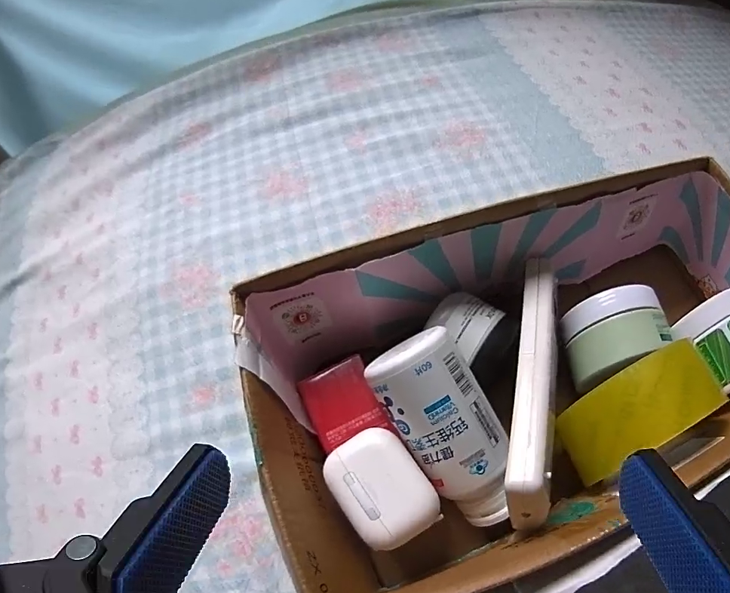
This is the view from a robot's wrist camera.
Which is the more faraway one, the spot at pixel (183, 96) or the spot at pixel (60, 486)? the spot at pixel (183, 96)
What's the range from the camera to the spot at pixel (458, 39)? A rough figure will do. Spell it out. fifty centimetres
I'd like the distance from the camera to the spot at pixel (102, 289). A rough figure will do. Spell it out. thirty-eight centimetres
Which is more close to camera, the spot at pixel (654, 262) or the spot at pixel (99, 580)? the spot at pixel (99, 580)
How far is the spot at pixel (227, 93) from where the picture was taken? A rough figure will do. Spell it out. fifty centimetres
For the log: distance between the spot at pixel (458, 39) and the spot at pixel (102, 289)? A rough figure will do. Spell it out. forty-eight centimetres
